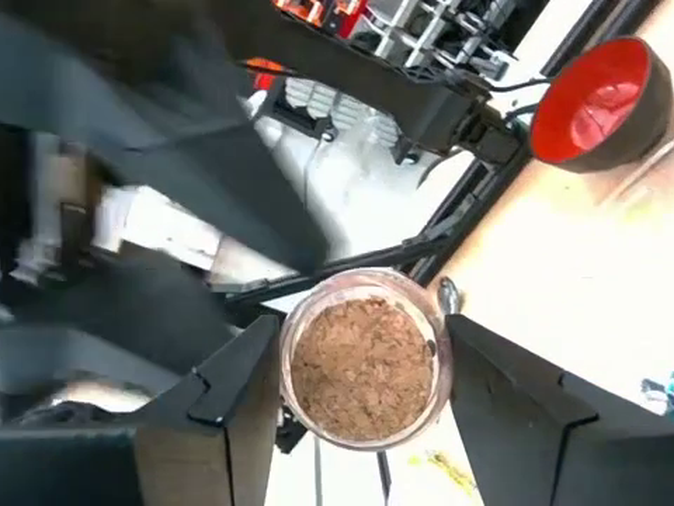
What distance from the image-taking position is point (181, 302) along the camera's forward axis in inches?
5.39

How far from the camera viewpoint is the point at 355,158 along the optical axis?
3653 millimetres

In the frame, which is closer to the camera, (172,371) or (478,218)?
(172,371)

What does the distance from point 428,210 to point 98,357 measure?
61.3 centimetres

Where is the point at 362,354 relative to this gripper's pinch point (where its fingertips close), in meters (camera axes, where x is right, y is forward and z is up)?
(0.000, -0.015, -0.002)

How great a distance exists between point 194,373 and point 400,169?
9.271 ft

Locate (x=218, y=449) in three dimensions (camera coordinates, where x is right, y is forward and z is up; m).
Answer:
(-0.015, 0.056, -0.025)

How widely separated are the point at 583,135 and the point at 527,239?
4.61 inches

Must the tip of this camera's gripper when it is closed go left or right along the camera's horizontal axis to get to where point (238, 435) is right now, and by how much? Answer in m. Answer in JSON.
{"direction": "left", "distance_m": 0.020}

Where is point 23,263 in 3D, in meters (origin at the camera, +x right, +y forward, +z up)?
(-0.093, 0.129, -0.003)

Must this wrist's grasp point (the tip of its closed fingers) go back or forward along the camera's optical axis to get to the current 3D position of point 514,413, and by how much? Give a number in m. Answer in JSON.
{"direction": "back", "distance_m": 0.036}

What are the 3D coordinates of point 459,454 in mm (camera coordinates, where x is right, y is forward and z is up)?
(124, 462, -204)

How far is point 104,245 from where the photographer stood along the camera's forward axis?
15.0cm

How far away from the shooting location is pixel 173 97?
100mm

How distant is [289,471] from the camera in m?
2.687

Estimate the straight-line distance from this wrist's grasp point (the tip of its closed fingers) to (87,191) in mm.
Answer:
91

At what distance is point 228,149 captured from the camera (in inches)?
3.59

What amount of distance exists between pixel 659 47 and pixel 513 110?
144 millimetres

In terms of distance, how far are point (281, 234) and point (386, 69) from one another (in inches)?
16.25

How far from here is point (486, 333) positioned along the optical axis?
0.304 feet

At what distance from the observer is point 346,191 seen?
3609 millimetres

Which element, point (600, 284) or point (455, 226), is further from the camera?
point (455, 226)

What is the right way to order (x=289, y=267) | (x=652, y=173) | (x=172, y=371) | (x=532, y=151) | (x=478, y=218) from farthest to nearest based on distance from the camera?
1. (x=478, y=218)
2. (x=532, y=151)
3. (x=652, y=173)
4. (x=172, y=371)
5. (x=289, y=267)

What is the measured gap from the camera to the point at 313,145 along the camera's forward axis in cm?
434.7

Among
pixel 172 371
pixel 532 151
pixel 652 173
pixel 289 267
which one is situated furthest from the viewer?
pixel 532 151

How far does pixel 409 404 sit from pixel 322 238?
0.038m

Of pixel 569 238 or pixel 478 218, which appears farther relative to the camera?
pixel 478 218
